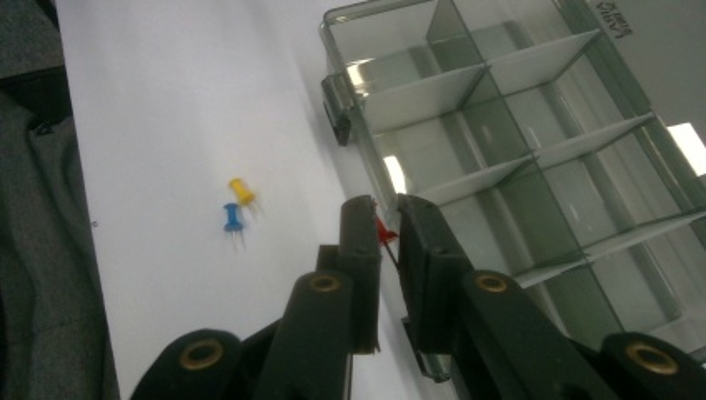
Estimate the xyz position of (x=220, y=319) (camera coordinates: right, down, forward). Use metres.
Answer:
(-0.062, 0.056, 0.170)

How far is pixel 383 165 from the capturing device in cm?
14.9

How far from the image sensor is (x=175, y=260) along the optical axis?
0.579 ft

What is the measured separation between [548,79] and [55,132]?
12.94 inches

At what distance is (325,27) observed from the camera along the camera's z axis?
0.169m

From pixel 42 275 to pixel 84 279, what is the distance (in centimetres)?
2.2

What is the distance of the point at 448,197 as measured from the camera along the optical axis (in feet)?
0.580

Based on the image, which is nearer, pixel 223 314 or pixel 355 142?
pixel 223 314

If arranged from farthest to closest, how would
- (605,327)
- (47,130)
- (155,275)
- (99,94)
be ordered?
(47,130) > (99,94) > (155,275) > (605,327)

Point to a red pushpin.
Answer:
(383, 232)

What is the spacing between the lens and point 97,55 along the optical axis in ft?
0.673

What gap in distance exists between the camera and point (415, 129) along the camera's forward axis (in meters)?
0.200

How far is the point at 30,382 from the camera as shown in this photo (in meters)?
0.214

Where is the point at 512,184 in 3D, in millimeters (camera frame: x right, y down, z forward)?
(78, -8, 177)

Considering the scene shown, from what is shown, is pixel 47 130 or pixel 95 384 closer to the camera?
pixel 95 384

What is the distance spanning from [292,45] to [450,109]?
0.099m

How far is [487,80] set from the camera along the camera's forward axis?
169 millimetres

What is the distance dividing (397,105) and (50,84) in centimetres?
35.2
